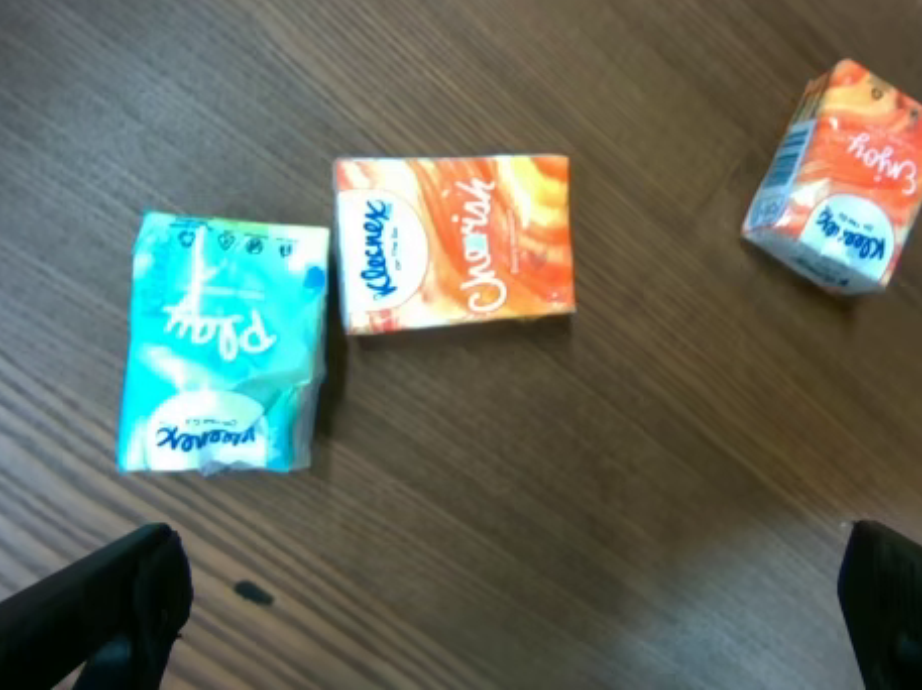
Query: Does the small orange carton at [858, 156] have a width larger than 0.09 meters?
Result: no
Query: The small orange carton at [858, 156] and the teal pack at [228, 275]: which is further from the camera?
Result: the small orange carton
